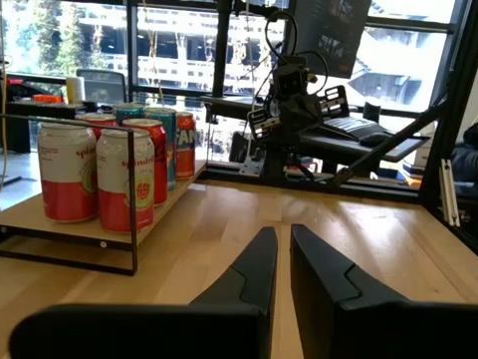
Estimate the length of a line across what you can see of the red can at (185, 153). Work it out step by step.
Real span ≈ 12.3 cm
Edges: (185, 112), (185, 179)
Span in pixels = 179 - 112 = 67 px
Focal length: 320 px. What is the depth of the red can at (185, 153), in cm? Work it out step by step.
Depth = focal length · real span / span in pixels = 320 · 12.3 / 67 = 58.7 cm
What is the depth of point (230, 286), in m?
0.064
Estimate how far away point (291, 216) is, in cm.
60.7
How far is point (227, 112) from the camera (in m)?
1.200
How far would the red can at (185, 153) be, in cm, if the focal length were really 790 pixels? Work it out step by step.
Depth = focal length · real span / span in pixels = 790 · 12.3 / 67 = 145.0 cm
